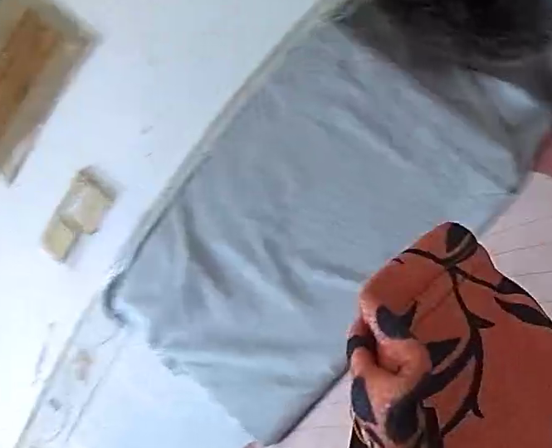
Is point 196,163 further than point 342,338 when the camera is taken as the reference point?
Yes

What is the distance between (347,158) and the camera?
26.84 inches

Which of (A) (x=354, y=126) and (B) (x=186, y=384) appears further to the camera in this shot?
(B) (x=186, y=384)

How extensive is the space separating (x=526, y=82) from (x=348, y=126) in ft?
0.870

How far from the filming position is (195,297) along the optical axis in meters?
0.743

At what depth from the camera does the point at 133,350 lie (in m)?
0.896

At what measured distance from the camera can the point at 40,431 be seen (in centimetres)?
96.6

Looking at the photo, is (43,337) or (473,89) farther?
(43,337)

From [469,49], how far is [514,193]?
0.726 feet

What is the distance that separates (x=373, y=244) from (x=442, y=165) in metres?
0.139

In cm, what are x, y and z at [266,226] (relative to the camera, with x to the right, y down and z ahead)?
(-1.4, 0.4, 71.4)

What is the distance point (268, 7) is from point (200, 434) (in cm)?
76.1

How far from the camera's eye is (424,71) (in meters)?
0.678

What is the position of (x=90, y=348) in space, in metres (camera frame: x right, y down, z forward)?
(-0.362, 0.224, 0.913)

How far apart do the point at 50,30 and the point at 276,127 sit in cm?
52.5

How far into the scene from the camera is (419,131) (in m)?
0.652

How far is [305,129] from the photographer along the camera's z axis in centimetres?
70.6

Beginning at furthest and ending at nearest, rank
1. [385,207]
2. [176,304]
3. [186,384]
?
[186,384] > [176,304] > [385,207]

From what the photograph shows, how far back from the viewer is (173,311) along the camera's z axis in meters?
0.756

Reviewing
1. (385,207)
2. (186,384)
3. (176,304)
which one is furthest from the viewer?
(186,384)

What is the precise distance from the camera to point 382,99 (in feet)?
2.204

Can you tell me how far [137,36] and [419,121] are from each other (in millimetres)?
519

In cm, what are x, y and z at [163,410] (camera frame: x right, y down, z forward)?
(-22.2, 33.8, 90.0)
